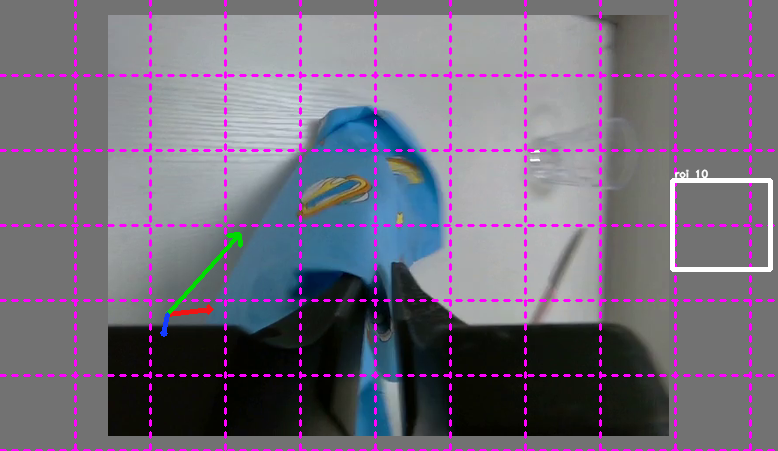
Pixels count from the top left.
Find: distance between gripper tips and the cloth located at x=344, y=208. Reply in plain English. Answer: Distance from the fingertips to the cloth located at x=344, y=208: 3.8 centimeters.
